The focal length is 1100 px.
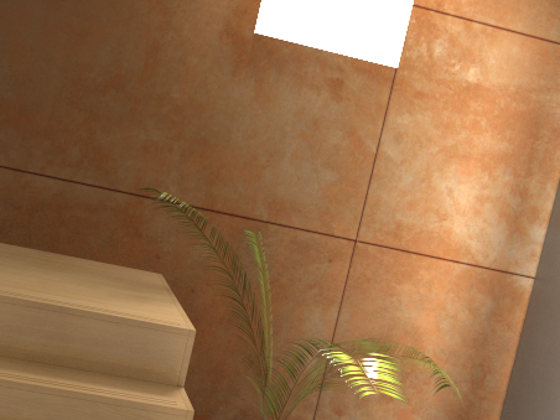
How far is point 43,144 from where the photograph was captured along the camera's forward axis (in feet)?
13.7

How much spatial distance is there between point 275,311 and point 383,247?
51 centimetres

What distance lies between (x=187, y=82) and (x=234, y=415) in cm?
135

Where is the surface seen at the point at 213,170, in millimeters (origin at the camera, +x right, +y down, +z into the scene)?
(-260, -155, 4309)

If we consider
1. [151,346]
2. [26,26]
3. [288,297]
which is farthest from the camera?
[288,297]

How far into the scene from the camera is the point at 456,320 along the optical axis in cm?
460

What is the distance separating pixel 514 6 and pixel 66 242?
6.68ft

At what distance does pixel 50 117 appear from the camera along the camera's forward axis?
416 centimetres

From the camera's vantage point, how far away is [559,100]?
4.58m

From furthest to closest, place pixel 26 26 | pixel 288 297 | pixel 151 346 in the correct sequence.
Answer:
pixel 288 297 > pixel 26 26 > pixel 151 346

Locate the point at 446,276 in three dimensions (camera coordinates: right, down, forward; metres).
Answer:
(0.69, 0.28, 4.57)

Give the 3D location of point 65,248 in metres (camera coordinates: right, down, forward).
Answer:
(-0.83, 0.15, 4.23)

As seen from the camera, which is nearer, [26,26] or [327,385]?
[26,26]

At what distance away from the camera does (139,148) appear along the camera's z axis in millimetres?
4240

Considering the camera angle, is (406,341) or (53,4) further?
(406,341)

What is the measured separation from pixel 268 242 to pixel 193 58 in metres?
0.78

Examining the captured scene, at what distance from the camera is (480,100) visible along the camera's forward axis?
178 inches

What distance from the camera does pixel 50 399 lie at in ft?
9.92

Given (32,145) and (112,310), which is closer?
(112,310)

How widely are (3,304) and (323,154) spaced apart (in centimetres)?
162

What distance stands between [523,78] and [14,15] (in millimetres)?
2048

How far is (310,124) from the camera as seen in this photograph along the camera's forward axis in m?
4.37

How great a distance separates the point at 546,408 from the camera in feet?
14.2
